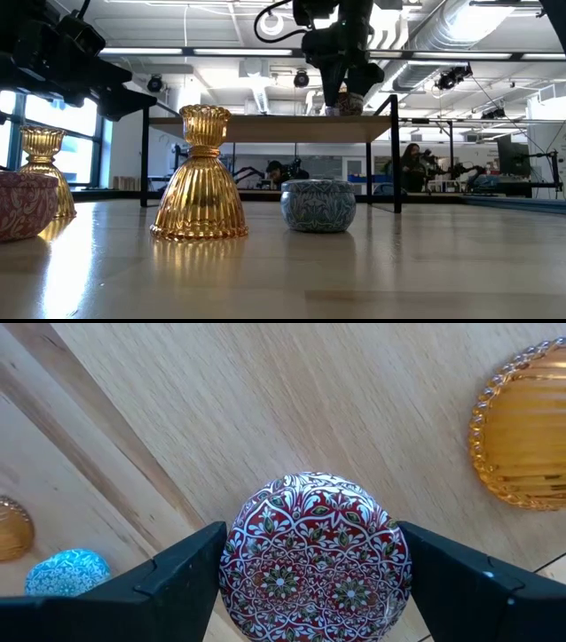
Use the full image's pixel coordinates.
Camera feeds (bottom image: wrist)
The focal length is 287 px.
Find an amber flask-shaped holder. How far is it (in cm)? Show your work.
Pixel: (522, 428)
Opposite edges: (517, 356), (517, 506)
Span in pixels = 506 - 356 = 150 px
True span ~ 5.9 cm
Depth = focal length * true span / span in pixels = 287 * 5.9 / 150 = 11.3 cm
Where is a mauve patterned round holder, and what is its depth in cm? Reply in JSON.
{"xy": [315, 558], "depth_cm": 8.0}
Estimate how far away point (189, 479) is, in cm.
12.2
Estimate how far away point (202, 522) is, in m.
0.13
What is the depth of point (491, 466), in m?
0.11
